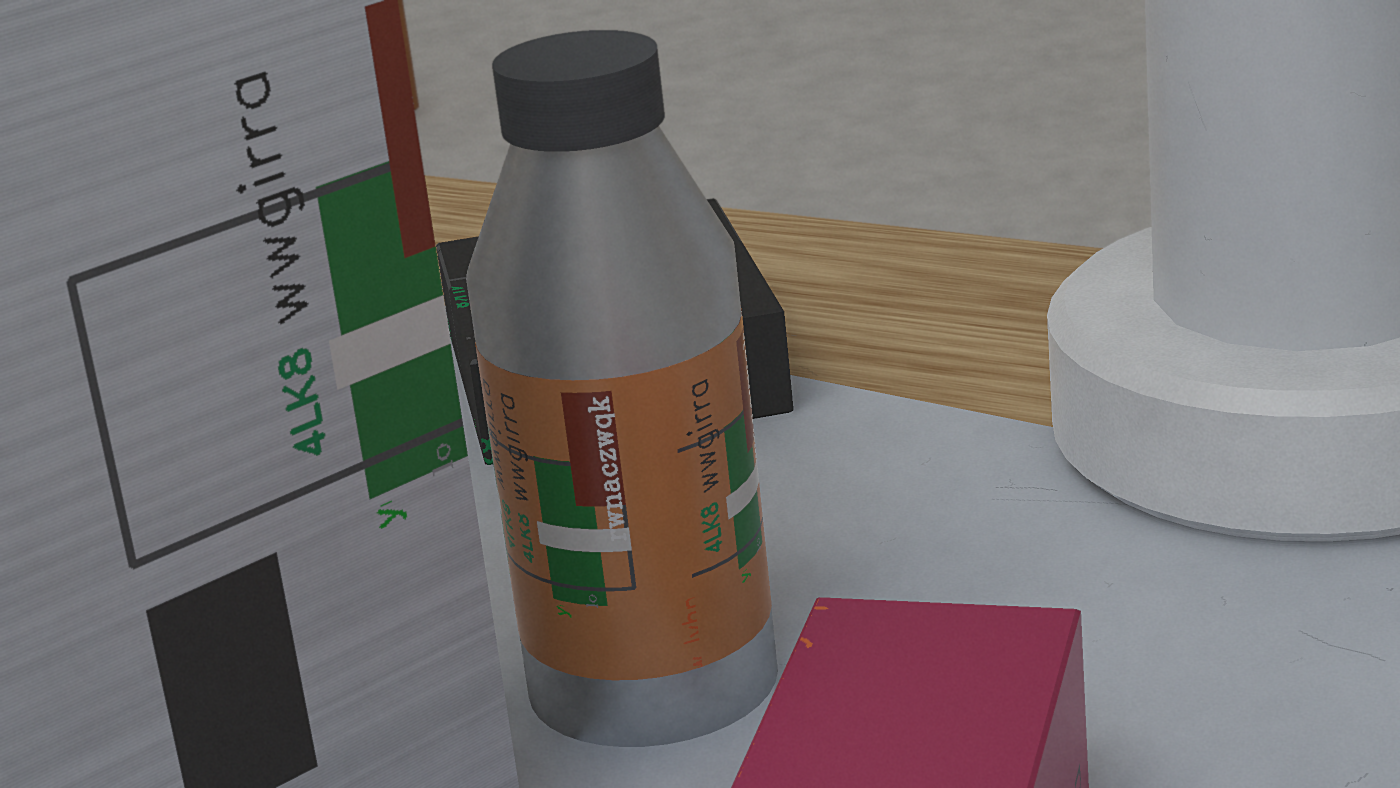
How far off is point <1382, 51> from whoever took this picture? Use centimetres. -> 51.3 cm
How far off is the bottle seen at <618, 406> from whoever took this picture? Use centimetres. -> 46.0 cm
How far off is point <742, 302> from whoever took this picture? Use centimetres. -> 61.4 cm
How far off is point <312, 439> from whoever took this picture? Use centimetres. -> 40.3 cm
How far off is point <440, 236> from whoever took this picture? Use centimetres. -> 76.3 cm
How far off is point <90, 474> from whoever took this picture? Use centimetres. -> 37.8 cm
How far is point <505, 272> away from the bottle seen at <618, 406>? Use centimetres. -> 3.2 cm
